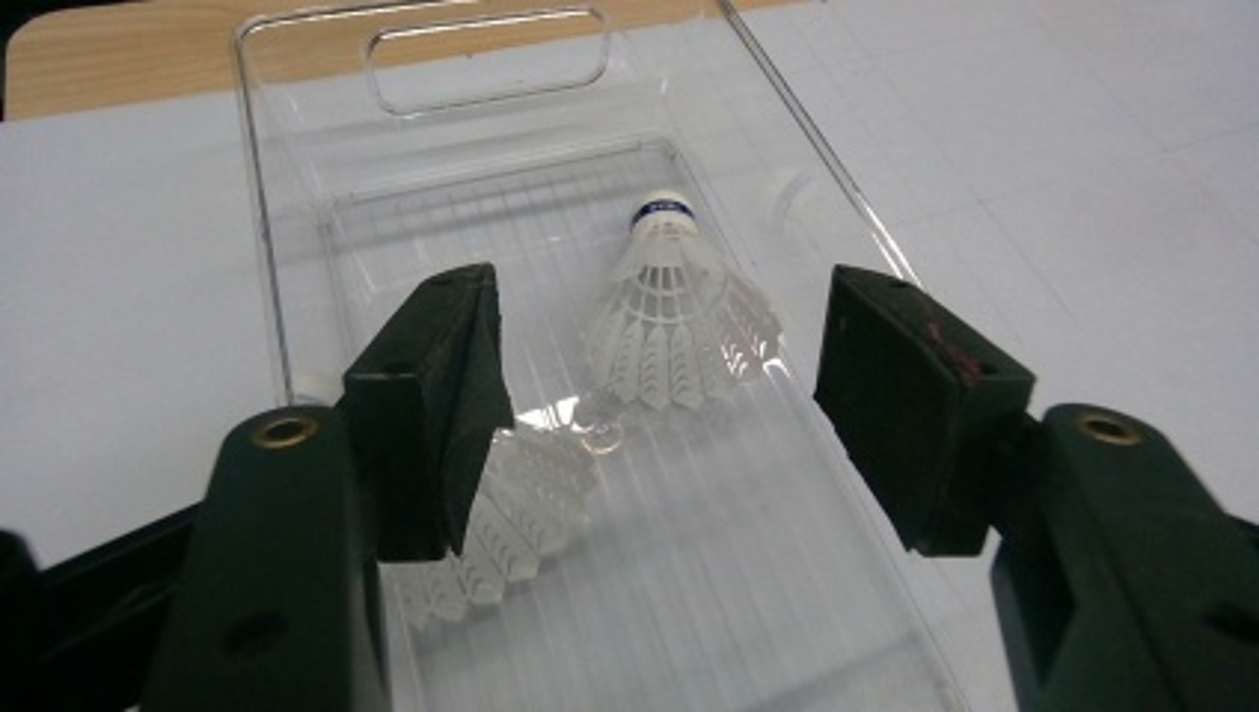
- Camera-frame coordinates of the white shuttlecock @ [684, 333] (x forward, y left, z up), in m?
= [0.239, -0.020, 0.009]
